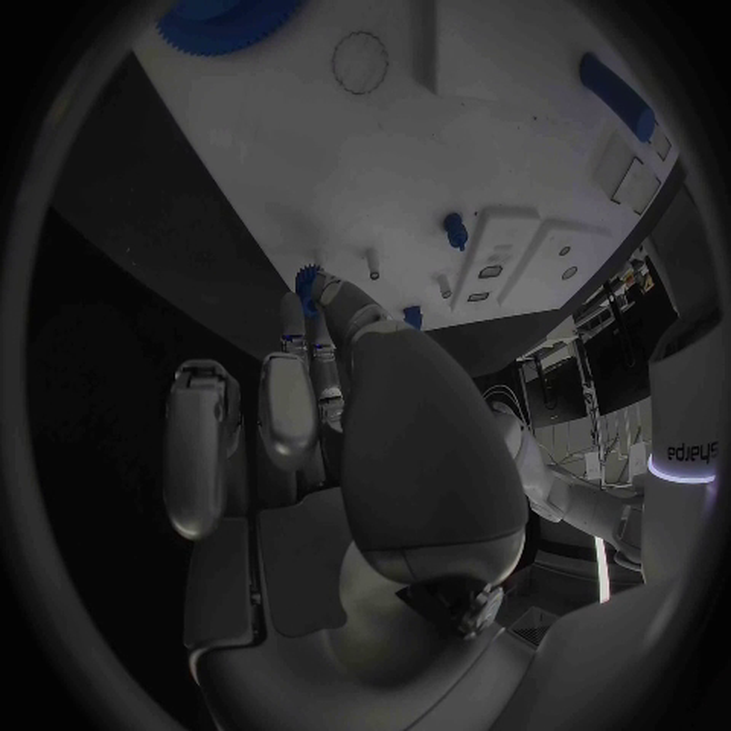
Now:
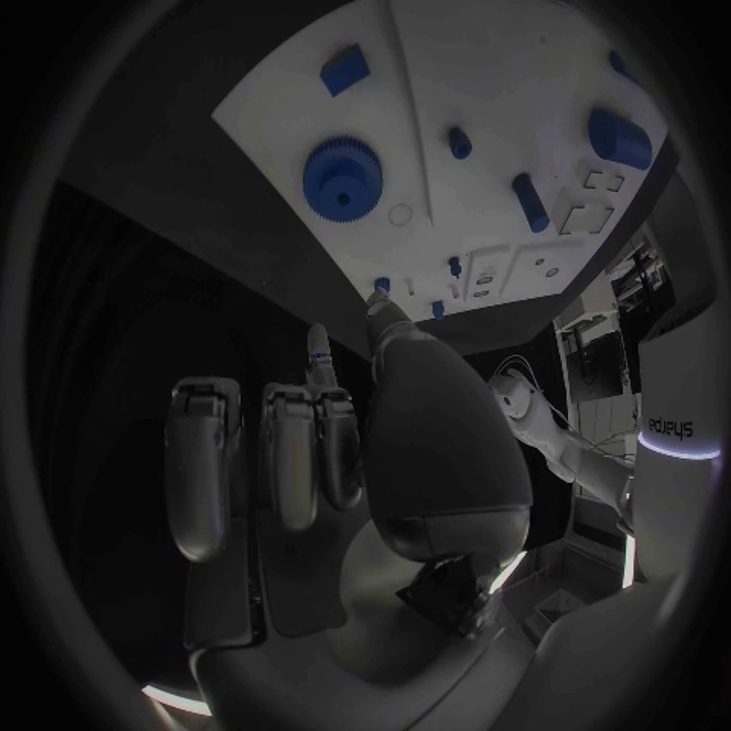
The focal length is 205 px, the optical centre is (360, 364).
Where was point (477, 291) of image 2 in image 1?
[475, 291]
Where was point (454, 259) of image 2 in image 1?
[455, 218]
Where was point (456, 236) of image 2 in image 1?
[467, 162]
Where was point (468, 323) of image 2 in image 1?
[444, 345]
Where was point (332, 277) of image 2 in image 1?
[232, 240]
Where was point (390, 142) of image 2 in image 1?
out of view
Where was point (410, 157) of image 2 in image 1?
out of view
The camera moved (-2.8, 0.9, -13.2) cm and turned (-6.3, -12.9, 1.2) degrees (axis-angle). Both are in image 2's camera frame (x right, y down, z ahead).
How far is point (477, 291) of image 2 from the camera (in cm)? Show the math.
Same point in image 1: (475, 291)
Lens distortion: too large to triangulate
Estimated depth ≈ 28.0 cm
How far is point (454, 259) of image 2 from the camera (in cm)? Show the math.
Same point in image 1: (455, 218)
Lens distortion: too large to triangulate
Estimated depth ≈ 22.2 cm
